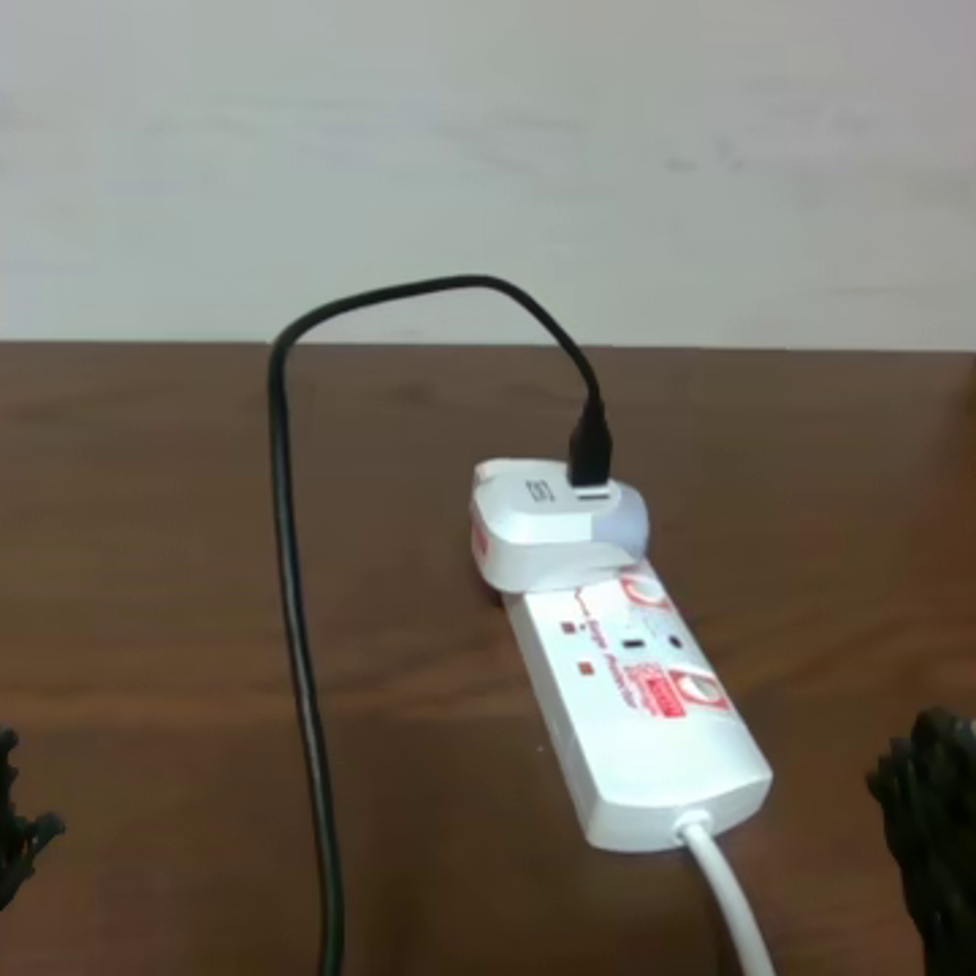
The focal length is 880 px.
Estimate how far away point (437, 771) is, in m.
0.30
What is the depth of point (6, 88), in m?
0.51
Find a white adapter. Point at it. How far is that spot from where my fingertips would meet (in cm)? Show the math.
Where the fingertips would meet: at (429, 807), depth ≈ 9.5 cm
White adapter: at (557, 532), depth ≈ 34.1 cm
Forward = object depth - fingertip depth = 34.1 - 9.5 = 24.6 cm
Right of the fingertips ≈ 4.9 cm
Down from the fingertips ≈ -1.6 cm
Total distance = √(forward² + right² + down²) = √(24.6² + 4.9² + (-1.6)²) = 25.1 cm
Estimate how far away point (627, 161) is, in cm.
58.6
